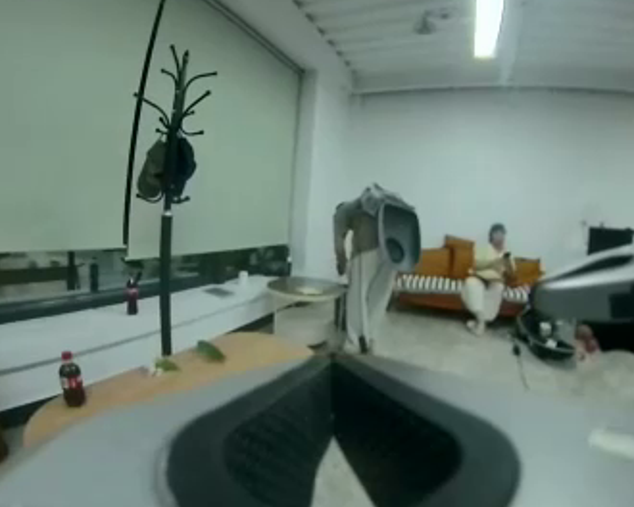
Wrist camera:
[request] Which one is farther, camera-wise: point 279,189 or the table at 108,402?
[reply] Point 279,189.
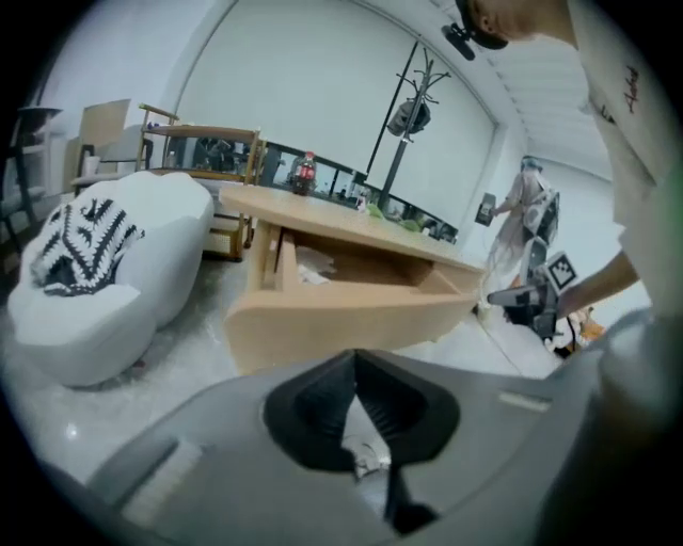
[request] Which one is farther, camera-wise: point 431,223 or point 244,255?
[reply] Point 431,223.
